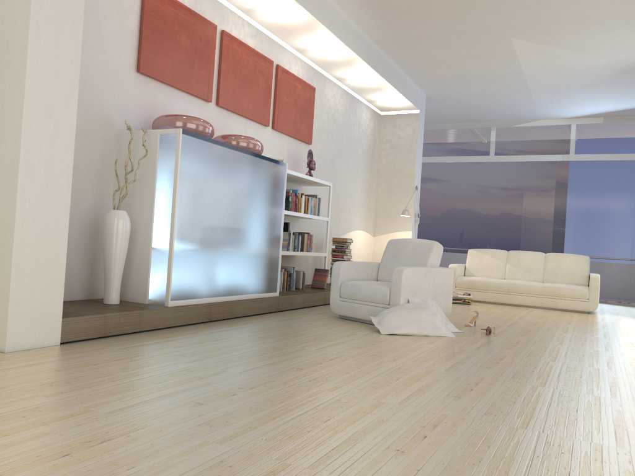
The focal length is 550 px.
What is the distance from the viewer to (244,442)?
1.94m

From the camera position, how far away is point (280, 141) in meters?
6.93

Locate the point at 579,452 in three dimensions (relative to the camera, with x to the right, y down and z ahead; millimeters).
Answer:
(982, 805, 2060)

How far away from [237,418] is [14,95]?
2274 millimetres

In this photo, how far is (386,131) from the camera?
9963mm

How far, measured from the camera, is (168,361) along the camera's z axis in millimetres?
3122

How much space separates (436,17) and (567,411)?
17.6ft

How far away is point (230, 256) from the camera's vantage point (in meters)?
4.96

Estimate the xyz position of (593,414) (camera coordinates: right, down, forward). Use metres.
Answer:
(1.30, 0.83, 2.59)

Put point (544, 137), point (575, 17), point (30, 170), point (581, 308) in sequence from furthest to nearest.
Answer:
point (544, 137) > point (581, 308) > point (575, 17) > point (30, 170)

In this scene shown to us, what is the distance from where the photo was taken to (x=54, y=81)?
3252 mm

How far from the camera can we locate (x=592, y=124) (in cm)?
1084

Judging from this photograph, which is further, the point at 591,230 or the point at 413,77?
the point at 591,230

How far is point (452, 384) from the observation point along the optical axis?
3.02 meters

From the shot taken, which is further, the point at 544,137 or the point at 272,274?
the point at 544,137

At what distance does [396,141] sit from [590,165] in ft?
13.3

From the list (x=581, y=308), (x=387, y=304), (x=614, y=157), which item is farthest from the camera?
(x=614, y=157)

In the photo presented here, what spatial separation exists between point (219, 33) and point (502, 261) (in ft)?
19.0

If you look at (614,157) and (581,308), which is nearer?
(581,308)

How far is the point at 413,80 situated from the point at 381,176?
1774mm

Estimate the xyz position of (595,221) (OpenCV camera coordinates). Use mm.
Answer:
(5404, -320, 10709)

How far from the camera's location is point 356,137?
29.7 ft

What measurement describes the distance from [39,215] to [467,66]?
22.6 feet
